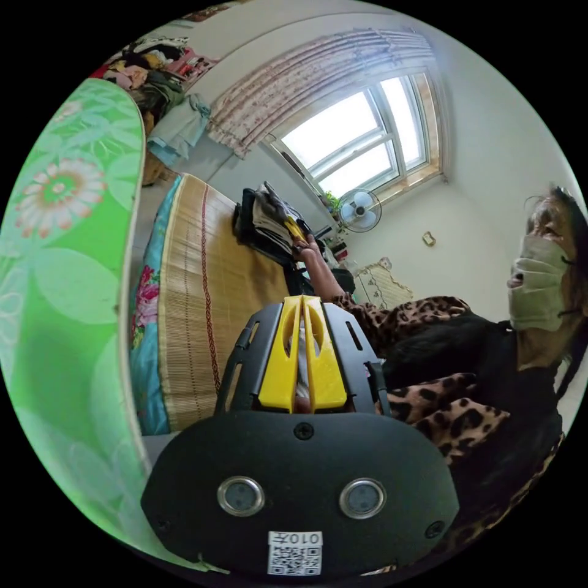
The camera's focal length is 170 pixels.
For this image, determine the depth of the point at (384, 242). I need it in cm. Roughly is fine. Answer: roughly 240 cm
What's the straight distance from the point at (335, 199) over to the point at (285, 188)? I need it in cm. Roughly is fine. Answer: roughly 80 cm
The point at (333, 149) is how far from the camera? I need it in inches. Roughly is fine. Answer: roughly 69 in
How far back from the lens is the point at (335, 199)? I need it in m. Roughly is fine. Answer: roughly 2.15 m
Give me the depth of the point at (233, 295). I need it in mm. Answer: roughly 548 mm
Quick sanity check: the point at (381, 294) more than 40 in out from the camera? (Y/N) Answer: Y
